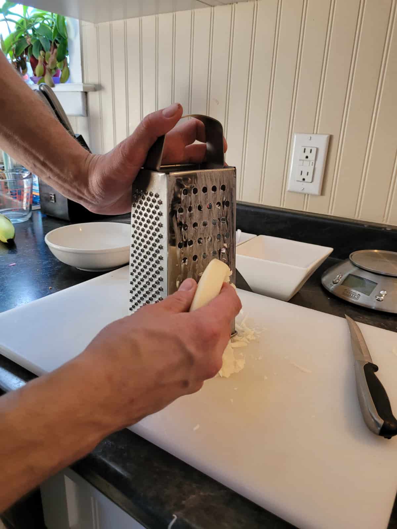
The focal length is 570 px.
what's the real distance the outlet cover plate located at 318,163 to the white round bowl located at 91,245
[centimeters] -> Around 45.2 centimeters, point to point.
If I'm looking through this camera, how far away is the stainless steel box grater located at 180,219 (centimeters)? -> Approximately 66.8 centimeters.
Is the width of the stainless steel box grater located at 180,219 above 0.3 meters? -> No.
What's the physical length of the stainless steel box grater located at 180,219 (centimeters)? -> Around 25.0 centimeters, longest side.
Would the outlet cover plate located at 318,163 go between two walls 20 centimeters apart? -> Yes.
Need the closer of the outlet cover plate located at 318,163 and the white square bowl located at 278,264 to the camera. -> Looks like the white square bowl.
